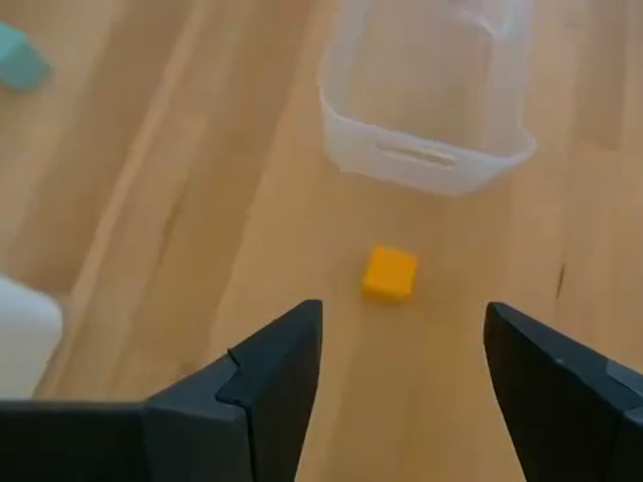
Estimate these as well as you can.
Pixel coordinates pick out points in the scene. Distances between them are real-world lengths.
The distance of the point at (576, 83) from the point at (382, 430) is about 34 cm.
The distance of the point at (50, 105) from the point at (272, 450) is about 35 cm.
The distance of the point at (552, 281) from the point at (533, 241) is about 3 cm.
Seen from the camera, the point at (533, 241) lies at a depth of 32 cm.
